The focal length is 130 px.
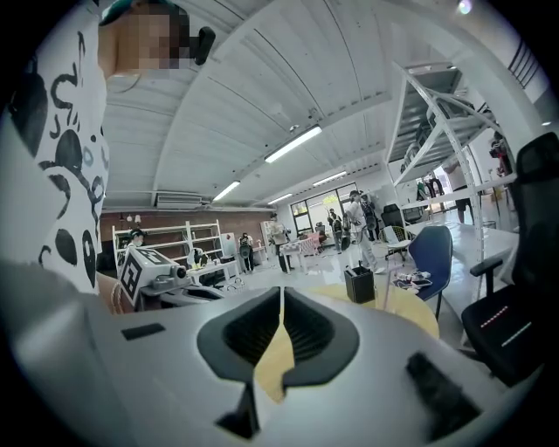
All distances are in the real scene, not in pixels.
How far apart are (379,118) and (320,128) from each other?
5.409ft

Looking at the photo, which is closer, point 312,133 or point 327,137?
point 312,133

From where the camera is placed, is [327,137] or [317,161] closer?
[327,137]

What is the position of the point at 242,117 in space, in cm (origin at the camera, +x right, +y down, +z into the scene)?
(-61.9, -164.9, 168.3)

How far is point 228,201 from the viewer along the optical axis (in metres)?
4.79

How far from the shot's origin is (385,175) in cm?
419.1

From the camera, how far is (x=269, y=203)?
199.59 inches

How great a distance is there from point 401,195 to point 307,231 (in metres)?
3.96

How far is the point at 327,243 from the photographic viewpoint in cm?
512.3

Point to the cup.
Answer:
(387, 277)

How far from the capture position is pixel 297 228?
5.04 metres

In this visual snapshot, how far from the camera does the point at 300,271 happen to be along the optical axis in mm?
3388

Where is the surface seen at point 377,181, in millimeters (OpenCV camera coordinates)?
(3694, -1638, 4338)

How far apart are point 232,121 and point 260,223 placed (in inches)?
173.21

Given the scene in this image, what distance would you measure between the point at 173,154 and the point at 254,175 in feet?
7.08

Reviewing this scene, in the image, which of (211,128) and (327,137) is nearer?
(211,128)

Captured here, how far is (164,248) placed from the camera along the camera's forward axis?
3.14 m

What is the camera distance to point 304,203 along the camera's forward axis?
4854mm
